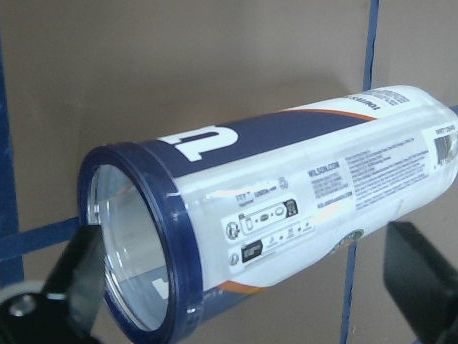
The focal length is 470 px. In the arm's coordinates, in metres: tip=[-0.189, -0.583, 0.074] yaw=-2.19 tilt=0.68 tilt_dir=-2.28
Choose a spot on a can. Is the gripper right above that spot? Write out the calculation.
Can: pixel (302, 201)
Going straight down, the gripper lands at: (236, 227)
Gap right in the picture ≈ 0.035 m
Gap up in the picture ≈ -0.002 m
Picture right, in the arm's axes = (cos(yaw), sin(yaw)) = (cos(-2.19), sin(-2.19)) = (-0.580, -0.814)
Picture up, in the arm's axes = (-sin(yaw), cos(yaw)) = (0.814, -0.580)
Move = gap right × picture right + gap up × picture up = 0.035 × (-0.580, -0.814) + (-0.002) × (0.814, -0.580) = (-0.022, -0.027) m
Target = tip + move = (-0.189, -0.583) + (-0.022, -0.027) = (-0.211, -0.610) m
Distance to move = √((-0.022)² + (-0.027)²) = 0.035 m
Lined up (within 0.02 m)? 0.035 ≥ 0.02, so no
